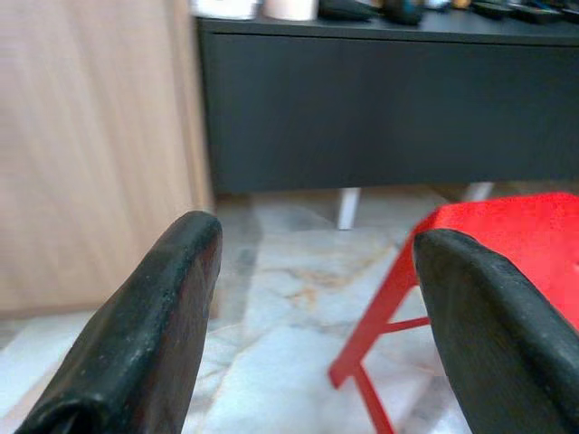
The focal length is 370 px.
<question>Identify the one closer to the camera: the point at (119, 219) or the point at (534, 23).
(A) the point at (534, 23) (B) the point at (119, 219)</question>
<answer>B</answer>
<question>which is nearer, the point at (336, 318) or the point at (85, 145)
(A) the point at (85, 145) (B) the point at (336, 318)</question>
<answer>A</answer>
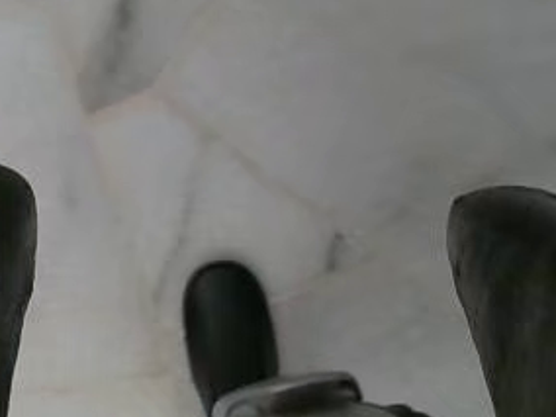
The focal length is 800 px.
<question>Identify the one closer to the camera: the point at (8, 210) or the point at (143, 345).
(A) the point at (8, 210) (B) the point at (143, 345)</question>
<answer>A</answer>
